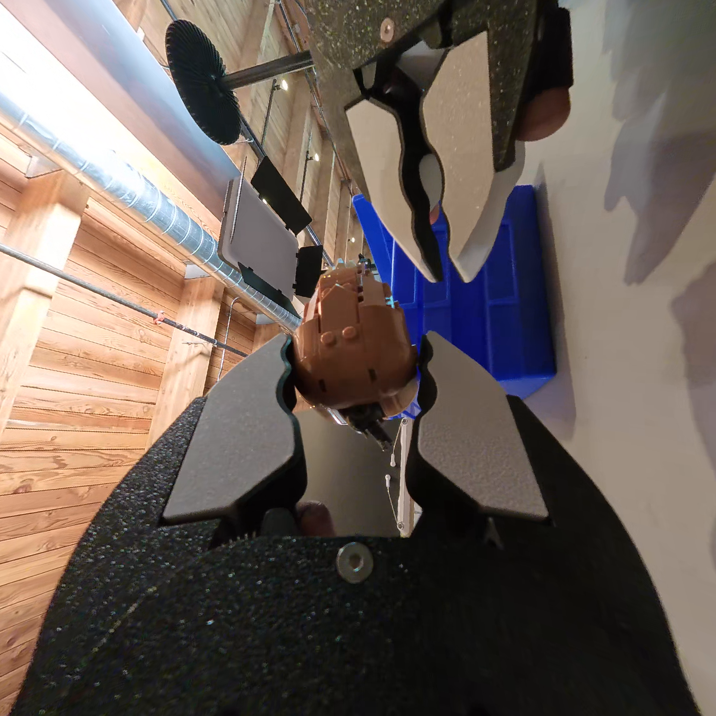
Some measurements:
which is deeper the surface at (x=15, y=452) or the surface at (x=55, y=22) -> The surface at (x=15, y=452).
which is deeper the surface at (x=217, y=182) or the surface at (x=671, y=305) -> The surface at (x=217, y=182).
which is deeper the surface at (x=687, y=616) or the surface at (x=326, y=84) -> The surface at (x=326, y=84).
i need the depth for the surface at (x=37, y=367)
Use m. -> ~1.9 m.
Quick check: how far is the surface at (x=15, y=452) from the surface at (x=37, y=367)? Use m. -> ~0.5 m.
How far off is the surface at (x=687, y=616) from the surface at (x=671, y=305)? Use m. -> ~0.1 m.
